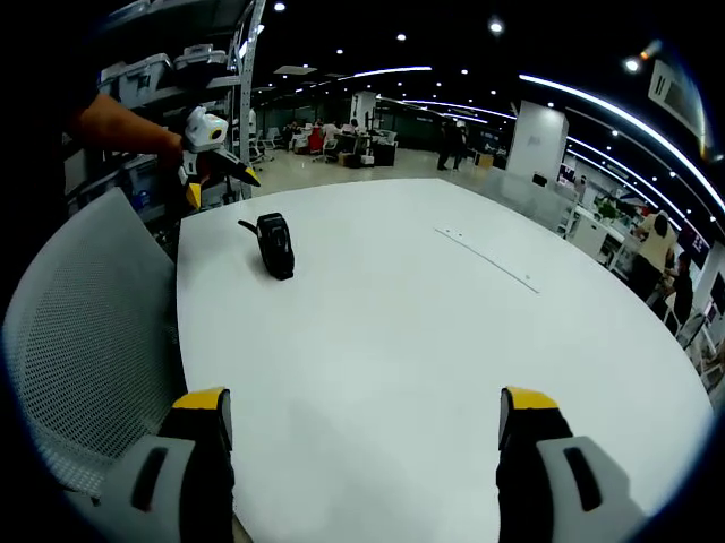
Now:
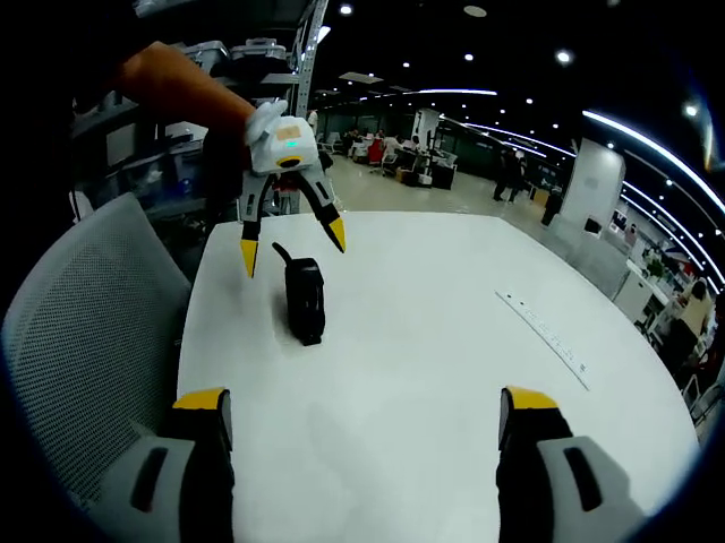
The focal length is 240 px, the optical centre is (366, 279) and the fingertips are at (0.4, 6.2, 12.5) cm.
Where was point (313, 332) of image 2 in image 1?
[285, 269]
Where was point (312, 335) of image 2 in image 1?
[285, 272]
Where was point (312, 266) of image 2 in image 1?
[277, 216]
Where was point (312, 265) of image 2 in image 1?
[277, 216]
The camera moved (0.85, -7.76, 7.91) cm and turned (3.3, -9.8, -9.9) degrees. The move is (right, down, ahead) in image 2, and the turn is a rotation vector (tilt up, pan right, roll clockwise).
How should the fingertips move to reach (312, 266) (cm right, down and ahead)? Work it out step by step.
Same point in image 1: (277, 216)
Lens distortion: too large to triangulate
Depth ≈ 29.2 cm
Right of the camera ≈ -6.8 cm
Down from the camera ≈ -1.7 cm
Offset = (right, down, depth) − fingertips = (-6.8, -1.7, 29.2) − (0.4, 6.2, 12.5) = (-7.2, -7.9, 16.7) cm
If I closed now, would that point be between the fingertips? no
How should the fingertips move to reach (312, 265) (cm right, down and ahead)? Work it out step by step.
Same point in image 1: (277, 216)
Lens distortion: too large to triangulate
Depth ≈ 29.4 cm
Right of the camera ≈ -6.8 cm
Down from the camera ≈ -1.8 cm
Offset = (right, down, depth) − fingertips = (-6.8, -1.8, 29.4) − (0.4, 6.2, 12.5) = (-7.2, -8.0, 16.9) cm
If I closed now, would that point be between the fingertips? no
